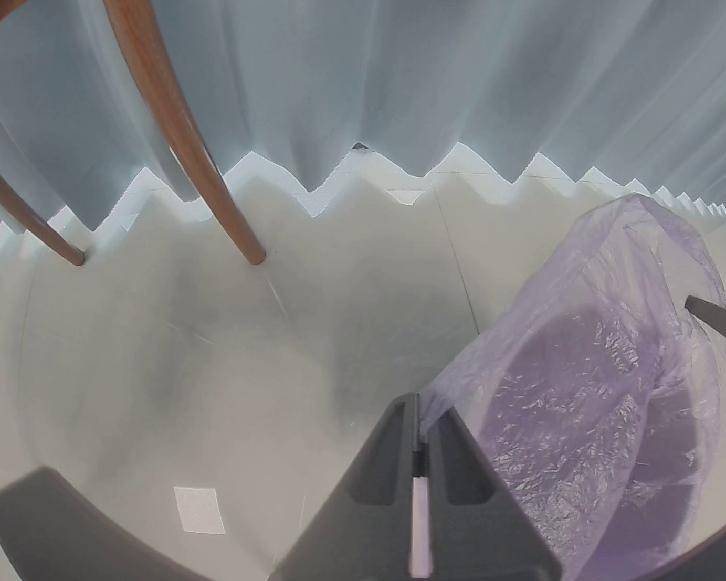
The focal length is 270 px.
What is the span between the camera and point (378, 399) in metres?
0.342

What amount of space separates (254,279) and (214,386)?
0.154 metres

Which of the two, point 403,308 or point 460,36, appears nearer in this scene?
point 460,36

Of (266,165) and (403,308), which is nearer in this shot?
(403,308)

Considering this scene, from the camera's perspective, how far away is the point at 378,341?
36.9 centimetres

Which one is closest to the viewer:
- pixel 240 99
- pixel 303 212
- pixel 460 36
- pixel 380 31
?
pixel 460 36

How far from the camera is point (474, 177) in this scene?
1.631ft

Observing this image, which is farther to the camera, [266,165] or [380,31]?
[266,165]

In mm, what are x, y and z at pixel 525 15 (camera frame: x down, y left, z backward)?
(-373, -204, -211)

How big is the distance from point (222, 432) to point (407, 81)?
51.0 cm

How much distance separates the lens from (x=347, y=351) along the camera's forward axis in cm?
36.1

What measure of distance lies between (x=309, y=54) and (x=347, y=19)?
0.063 m

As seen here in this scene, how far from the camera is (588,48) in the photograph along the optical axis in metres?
0.194

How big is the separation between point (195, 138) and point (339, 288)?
10.18 inches

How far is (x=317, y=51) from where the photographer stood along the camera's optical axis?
9.12 inches

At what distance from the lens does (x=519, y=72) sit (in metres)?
0.291

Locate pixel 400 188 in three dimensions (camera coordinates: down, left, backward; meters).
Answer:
(-0.185, -0.065, -0.468)

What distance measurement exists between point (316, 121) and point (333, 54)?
0.285 ft

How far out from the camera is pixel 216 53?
0.243 metres

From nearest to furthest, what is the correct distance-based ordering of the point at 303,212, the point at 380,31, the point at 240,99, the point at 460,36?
the point at 460,36
the point at 380,31
the point at 240,99
the point at 303,212

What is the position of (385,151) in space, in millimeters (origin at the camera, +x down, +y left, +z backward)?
(-233, -32, -423)

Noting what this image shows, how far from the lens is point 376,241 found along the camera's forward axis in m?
0.424

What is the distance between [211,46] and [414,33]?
9.72 inches
